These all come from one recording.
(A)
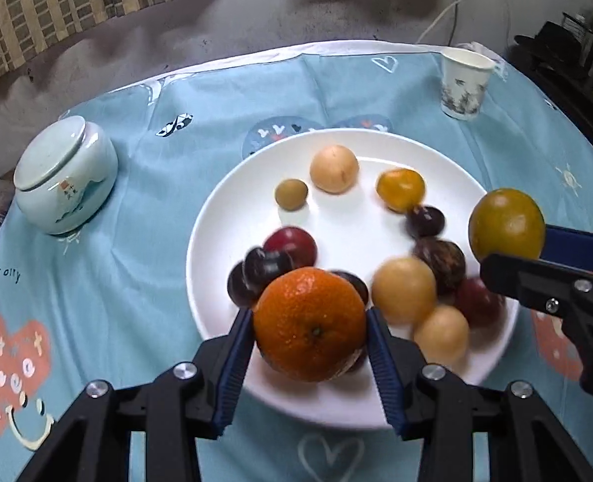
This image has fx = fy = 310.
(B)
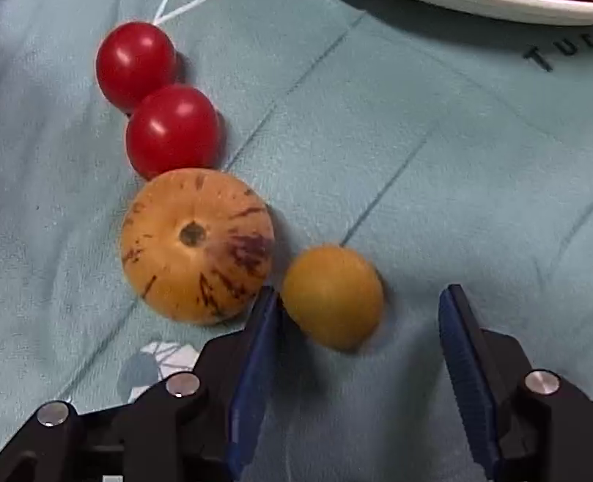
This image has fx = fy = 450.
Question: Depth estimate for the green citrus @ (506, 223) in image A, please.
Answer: 103 millimetres

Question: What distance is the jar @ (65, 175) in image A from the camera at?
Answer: 230 millimetres

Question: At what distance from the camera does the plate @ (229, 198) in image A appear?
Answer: 250 millimetres

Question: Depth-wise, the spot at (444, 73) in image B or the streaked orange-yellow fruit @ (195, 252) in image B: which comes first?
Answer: the streaked orange-yellow fruit @ (195, 252) in image B

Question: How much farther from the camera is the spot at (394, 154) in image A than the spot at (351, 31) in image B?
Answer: 122 millimetres

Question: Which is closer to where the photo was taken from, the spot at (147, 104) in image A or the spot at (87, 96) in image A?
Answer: the spot at (147, 104) in image A

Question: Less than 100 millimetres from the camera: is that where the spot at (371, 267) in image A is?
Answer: no

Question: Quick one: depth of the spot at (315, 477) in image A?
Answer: 155 millimetres

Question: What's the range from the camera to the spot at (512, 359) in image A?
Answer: 182 millimetres

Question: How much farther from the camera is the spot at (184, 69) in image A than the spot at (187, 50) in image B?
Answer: 278 millimetres

